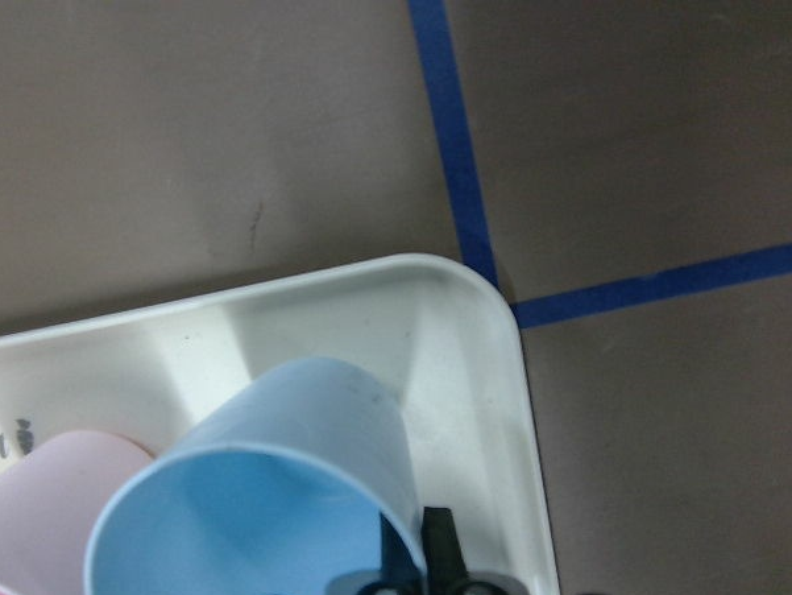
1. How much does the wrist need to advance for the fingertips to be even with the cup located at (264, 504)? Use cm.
about 3.0 centimeters
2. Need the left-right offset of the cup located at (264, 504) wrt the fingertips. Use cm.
left: 4.7 centimeters
